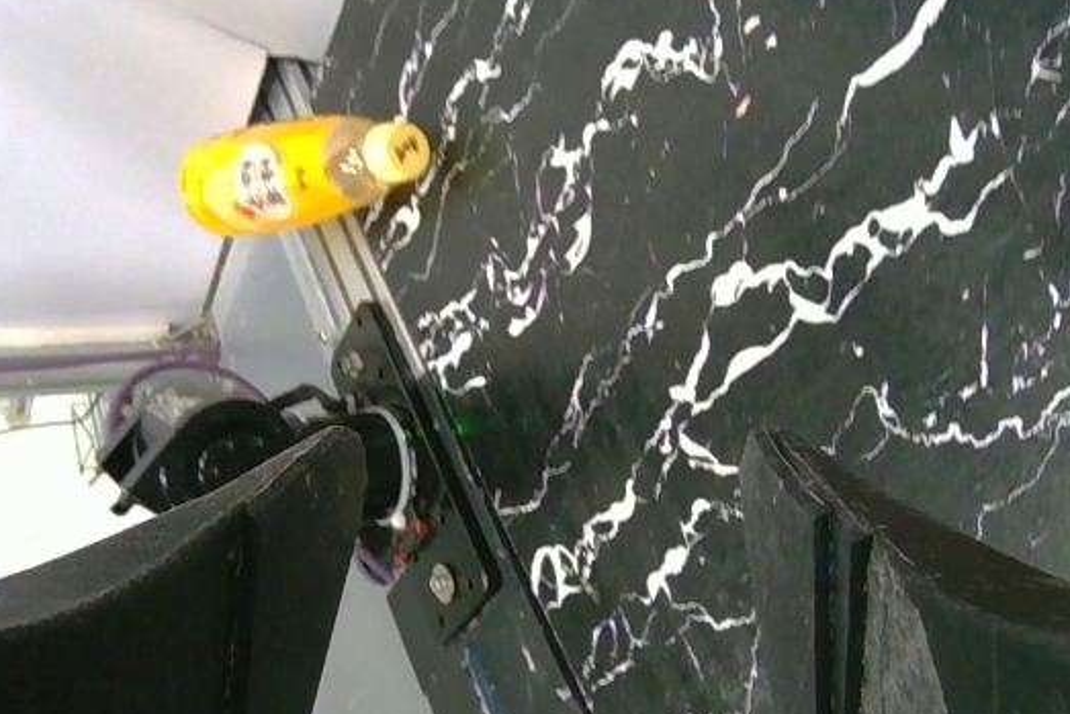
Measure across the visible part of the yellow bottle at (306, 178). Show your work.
Real size ≈ 5.7 cm
Endpoints: (297, 119), (313, 222)
Apparent size = √((313 - 297)² + (222 - 119)²) = 104 px
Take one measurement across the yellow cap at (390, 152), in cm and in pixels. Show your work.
Real size ≈ 3.6 cm
Endpoints: (361, 152), (430, 152)
Apparent size = 430 - 361 = 69 px
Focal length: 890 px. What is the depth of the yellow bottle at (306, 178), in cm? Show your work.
Depth = focal length · real size / apparent size = 890 · 5.7 / 104 = 48.8 cm
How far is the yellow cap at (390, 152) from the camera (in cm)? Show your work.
Depth = focal length · real size / apparent size = 890 · 3.6 / 69 = 46.4 cm
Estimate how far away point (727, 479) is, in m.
0.33
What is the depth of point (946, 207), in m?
0.26
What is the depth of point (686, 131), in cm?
33.9
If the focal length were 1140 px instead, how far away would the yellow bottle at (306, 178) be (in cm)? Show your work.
Depth = focal length · real size / apparent size = 1140 · 5.7 / 104 = 62.5 cm
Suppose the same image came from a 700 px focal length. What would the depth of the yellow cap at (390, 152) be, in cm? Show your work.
Depth = focal length · real size / apparent size = 700 · 3.6 / 69 = 36.5 cm
